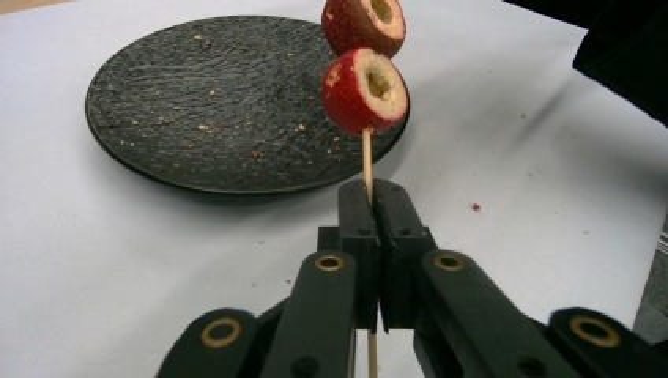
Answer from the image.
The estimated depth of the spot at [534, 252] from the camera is 18.8 centimeters.
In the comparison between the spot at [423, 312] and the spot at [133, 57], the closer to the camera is the spot at [423, 312].
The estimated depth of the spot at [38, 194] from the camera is 18.2 centimeters.
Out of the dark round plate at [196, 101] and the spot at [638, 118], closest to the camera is the dark round plate at [196, 101].
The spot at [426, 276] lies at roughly 6.7 centimeters from the camera.
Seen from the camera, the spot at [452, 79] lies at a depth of 30.7 centimeters.
